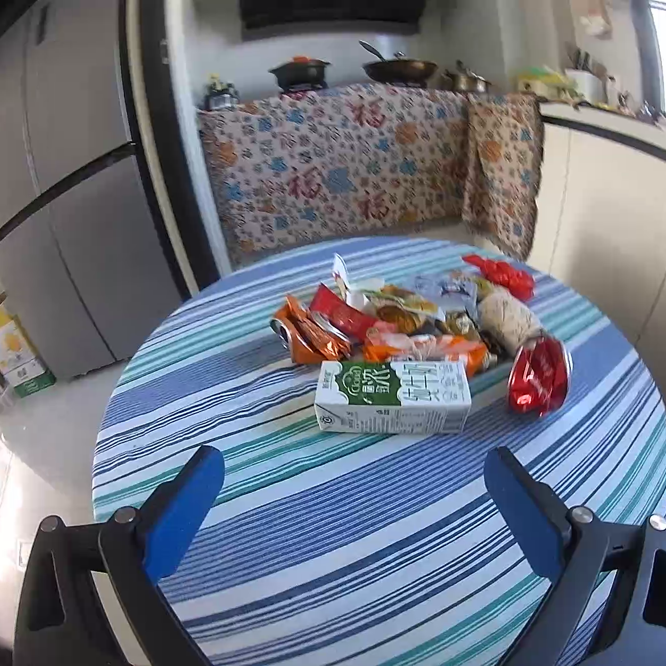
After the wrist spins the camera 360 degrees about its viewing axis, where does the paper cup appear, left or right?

right

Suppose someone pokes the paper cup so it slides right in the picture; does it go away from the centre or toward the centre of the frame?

away from the centre

